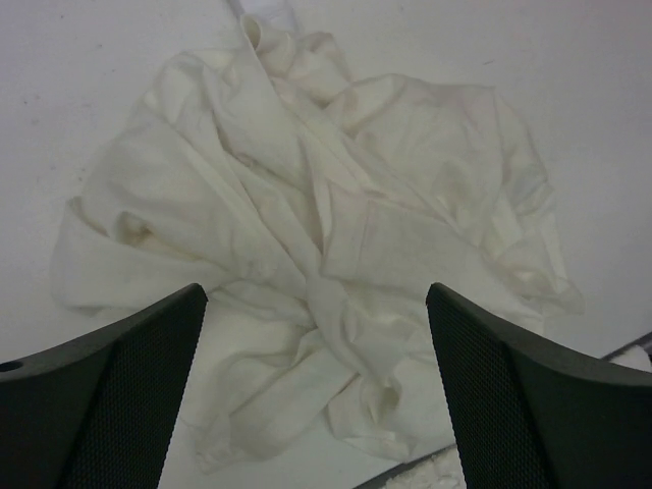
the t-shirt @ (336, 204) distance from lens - 24.6 cm
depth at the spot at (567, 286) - 33.7 cm
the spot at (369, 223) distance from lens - 23.9 cm
